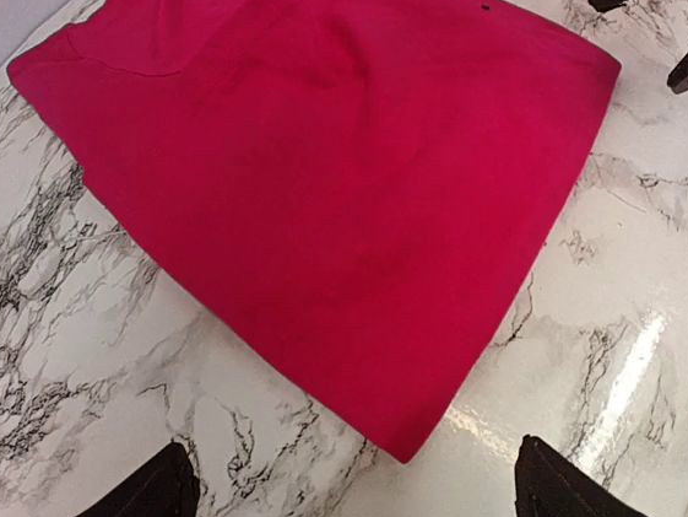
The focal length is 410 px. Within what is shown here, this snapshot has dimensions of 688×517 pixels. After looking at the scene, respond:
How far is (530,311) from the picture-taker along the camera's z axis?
15.5 centimetres

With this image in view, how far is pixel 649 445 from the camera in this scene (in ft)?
0.41

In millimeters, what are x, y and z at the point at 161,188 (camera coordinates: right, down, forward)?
(-92, -35, 193)

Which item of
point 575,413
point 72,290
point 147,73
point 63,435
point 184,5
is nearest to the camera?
point 575,413

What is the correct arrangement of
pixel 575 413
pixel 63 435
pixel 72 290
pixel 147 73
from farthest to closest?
pixel 147 73
pixel 72 290
pixel 63 435
pixel 575 413

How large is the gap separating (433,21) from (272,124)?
0.359 ft

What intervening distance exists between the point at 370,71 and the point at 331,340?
0.13 m

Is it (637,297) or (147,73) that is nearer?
(637,297)

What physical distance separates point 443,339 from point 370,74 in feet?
0.43

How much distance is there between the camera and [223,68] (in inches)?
8.25

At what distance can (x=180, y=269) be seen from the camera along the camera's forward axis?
0.18m

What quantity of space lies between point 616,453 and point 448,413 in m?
0.07

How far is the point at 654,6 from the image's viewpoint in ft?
0.71

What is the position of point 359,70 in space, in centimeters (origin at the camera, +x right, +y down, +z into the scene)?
(0.8, -9.6, 19.8)

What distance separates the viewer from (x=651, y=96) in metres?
0.19

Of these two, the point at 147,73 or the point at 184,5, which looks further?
the point at 184,5

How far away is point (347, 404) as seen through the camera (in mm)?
146

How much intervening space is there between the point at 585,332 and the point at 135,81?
0.29m

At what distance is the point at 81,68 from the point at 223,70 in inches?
5.60

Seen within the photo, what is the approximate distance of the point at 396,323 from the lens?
0.504 feet

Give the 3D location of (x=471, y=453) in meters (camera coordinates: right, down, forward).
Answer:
(0.047, 0.073, 0.138)

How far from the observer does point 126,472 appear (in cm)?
15.2

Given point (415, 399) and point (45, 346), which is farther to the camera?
point (45, 346)
